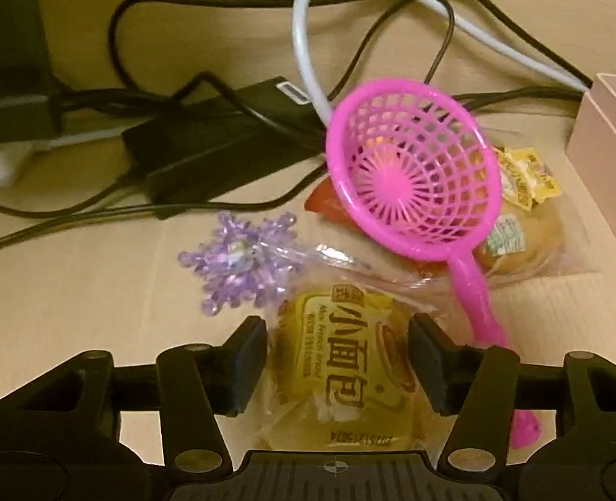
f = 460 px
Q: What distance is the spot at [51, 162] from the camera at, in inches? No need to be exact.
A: 11 in
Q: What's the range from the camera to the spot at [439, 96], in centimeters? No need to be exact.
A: 19 cm
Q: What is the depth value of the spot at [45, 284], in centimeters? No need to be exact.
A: 22 cm
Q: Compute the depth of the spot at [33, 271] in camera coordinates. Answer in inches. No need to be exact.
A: 9 in
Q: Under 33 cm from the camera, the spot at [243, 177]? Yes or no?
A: yes
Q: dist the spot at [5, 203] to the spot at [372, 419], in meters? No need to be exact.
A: 0.26 m
